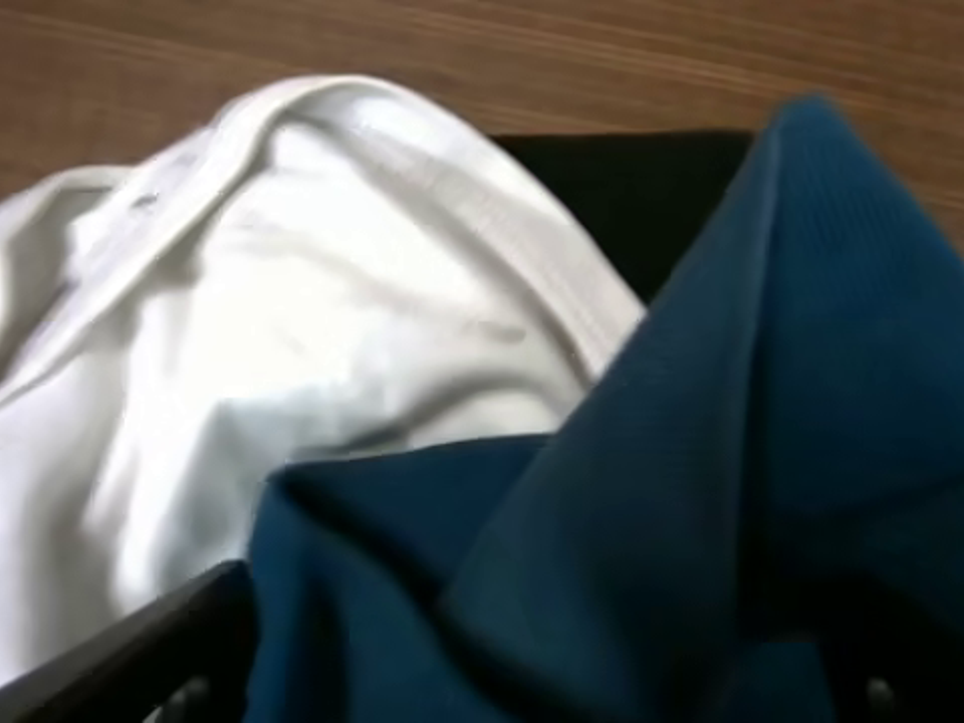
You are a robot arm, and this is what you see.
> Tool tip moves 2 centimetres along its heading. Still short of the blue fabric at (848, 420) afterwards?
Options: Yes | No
Yes
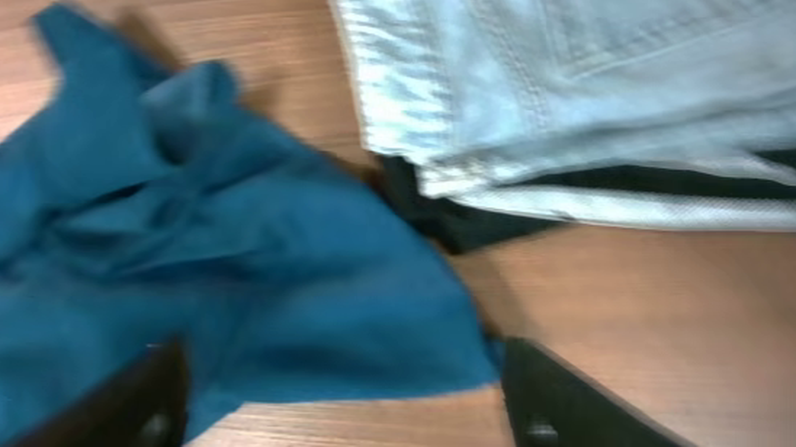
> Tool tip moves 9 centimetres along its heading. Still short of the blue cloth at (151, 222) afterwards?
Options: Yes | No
Yes
